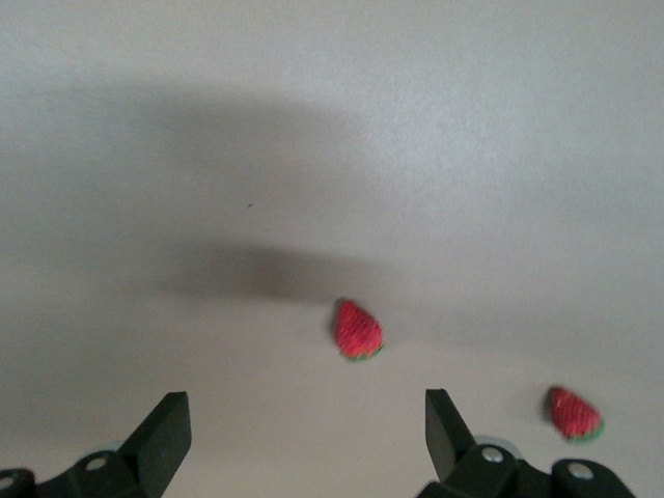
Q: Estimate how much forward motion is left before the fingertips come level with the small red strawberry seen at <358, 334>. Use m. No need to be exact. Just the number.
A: 0.09
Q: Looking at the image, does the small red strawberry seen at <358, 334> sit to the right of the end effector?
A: Yes
